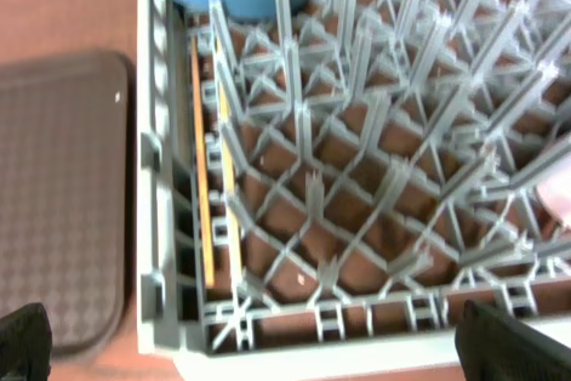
in-plane offset from the gripper's centerline to the light-blue bowl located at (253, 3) (m) = left: 0.005; up: 0.078
fingers to the light-blue bowl forward along the gripper's axis (m) = 0.289
